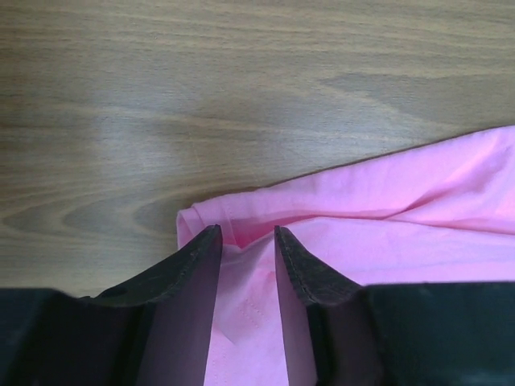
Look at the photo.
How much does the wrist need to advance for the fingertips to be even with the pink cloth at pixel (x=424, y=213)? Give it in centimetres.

3 cm

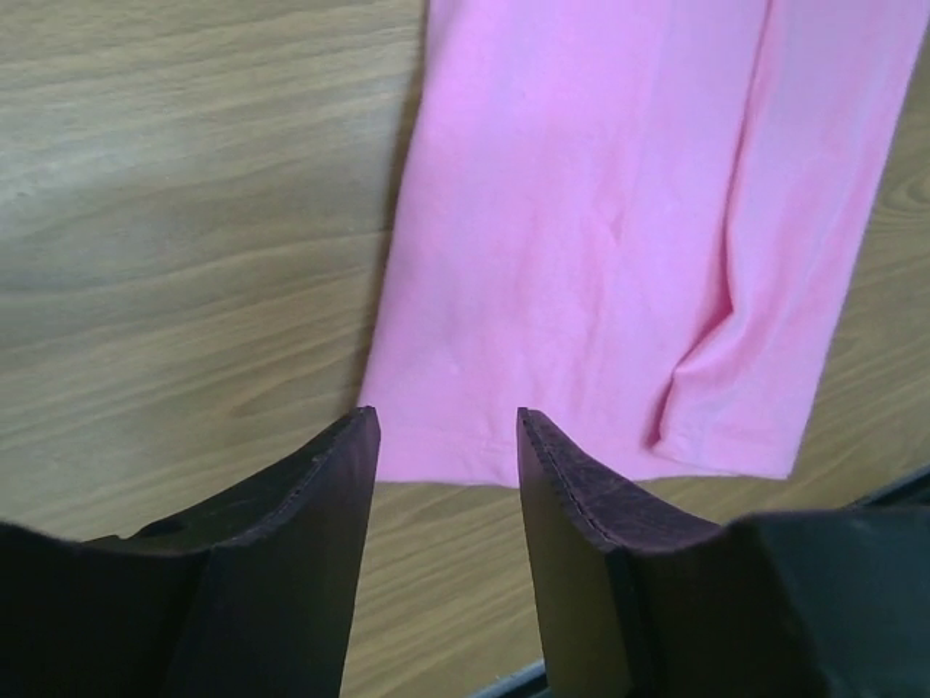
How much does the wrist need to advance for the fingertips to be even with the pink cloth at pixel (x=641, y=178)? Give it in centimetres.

13 cm

